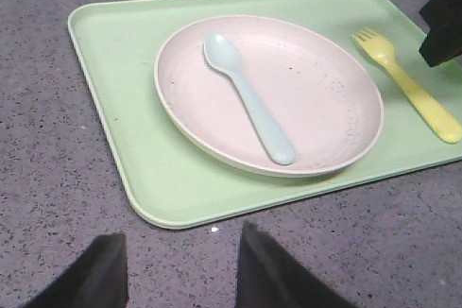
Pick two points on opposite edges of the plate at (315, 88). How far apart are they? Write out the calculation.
Actual size ~ 19.2 cm
Edge pixels: (157, 59), (379, 133)
Size in pixels = sqrt((379 - 157)**2 + (133 - 59)**2) = 234 px
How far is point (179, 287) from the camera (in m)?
0.298
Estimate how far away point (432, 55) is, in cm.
37.9
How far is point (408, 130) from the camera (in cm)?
42.1
